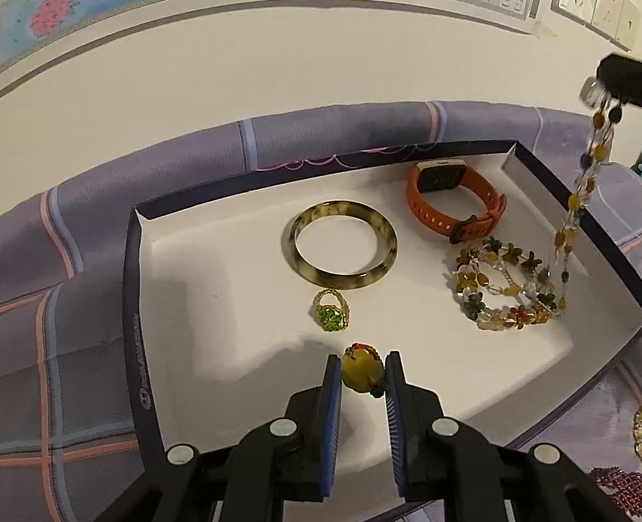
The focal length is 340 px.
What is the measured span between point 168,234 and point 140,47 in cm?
13.5

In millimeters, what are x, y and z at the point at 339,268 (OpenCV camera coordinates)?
(10, 4, 184)

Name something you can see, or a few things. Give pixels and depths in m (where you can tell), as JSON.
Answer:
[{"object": "white box", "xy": [626, 266], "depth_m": 0.162}, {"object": "yellow ring", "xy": [361, 373]}, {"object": "bead necklace", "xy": [572, 211]}]

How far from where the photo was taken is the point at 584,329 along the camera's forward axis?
6.31 inches

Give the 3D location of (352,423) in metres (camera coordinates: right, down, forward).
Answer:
(0.013, 0.071, 0.133)

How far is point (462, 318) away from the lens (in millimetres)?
166

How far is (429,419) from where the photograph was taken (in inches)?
3.09

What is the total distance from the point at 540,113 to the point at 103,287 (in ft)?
1.550

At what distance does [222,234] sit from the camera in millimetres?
198

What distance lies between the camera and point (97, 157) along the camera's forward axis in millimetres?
209

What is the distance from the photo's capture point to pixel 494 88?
29.1 centimetres

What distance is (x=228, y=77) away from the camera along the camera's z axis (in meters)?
0.213

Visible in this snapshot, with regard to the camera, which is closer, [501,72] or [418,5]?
[418,5]

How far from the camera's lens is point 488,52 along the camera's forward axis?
25.7 centimetres

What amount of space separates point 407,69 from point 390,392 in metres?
0.269

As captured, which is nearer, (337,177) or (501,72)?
(337,177)

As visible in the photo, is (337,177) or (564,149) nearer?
(337,177)

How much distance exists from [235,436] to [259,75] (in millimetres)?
234
